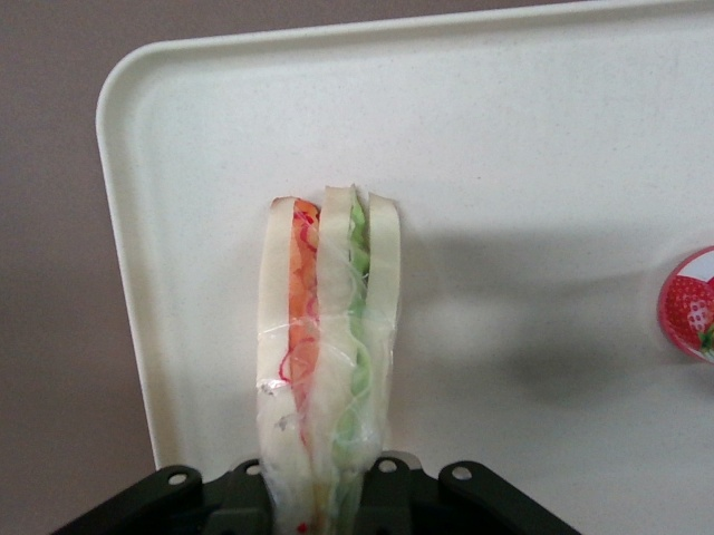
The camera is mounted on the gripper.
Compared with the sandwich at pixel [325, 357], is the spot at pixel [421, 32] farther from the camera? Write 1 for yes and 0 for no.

1

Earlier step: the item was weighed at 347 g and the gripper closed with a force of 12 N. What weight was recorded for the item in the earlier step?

347 g

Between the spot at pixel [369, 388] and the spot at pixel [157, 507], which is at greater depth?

spot at pixel [369, 388]

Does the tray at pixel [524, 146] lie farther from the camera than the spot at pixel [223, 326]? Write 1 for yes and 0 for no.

0

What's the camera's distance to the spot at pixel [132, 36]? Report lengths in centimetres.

18.1

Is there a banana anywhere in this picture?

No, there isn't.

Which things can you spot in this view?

A wrapped sandwich, a pale tray, a round item with a strawberry picture, black gripper fingers and a brownish surface.

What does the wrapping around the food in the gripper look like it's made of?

It seems to be made of thin, clear plastic film.

